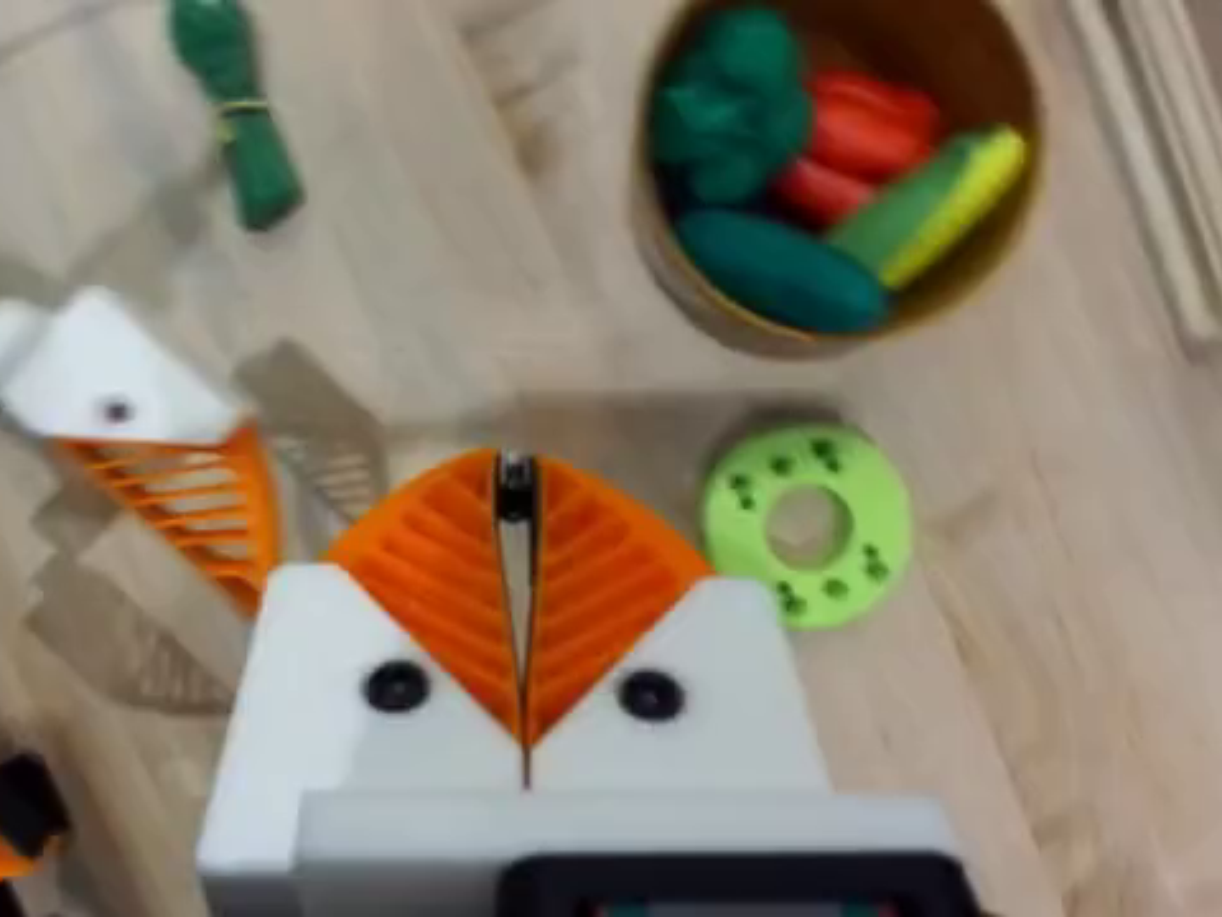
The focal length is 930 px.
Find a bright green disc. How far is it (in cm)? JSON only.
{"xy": [800, 457], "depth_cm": 39.7}
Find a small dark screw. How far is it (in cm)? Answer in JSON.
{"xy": [398, 683], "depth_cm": 14.6}
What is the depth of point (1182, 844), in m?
0.42
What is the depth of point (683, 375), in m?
0.42
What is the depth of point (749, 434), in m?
0.41
